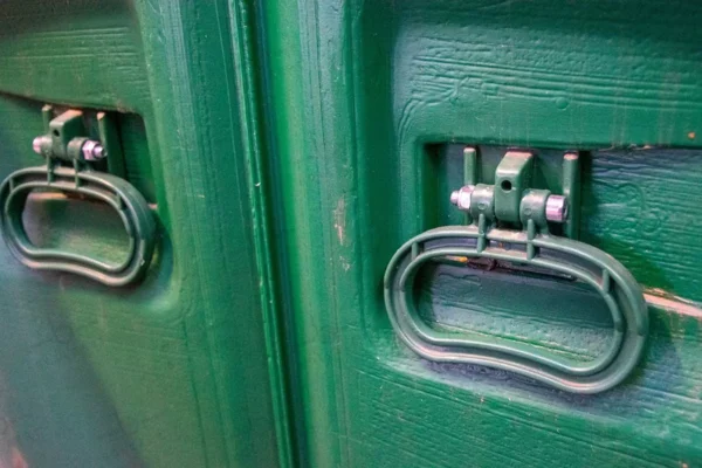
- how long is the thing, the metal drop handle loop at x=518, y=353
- About 0.120 meters.
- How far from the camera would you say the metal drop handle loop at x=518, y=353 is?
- 0.512 meters from the camera.
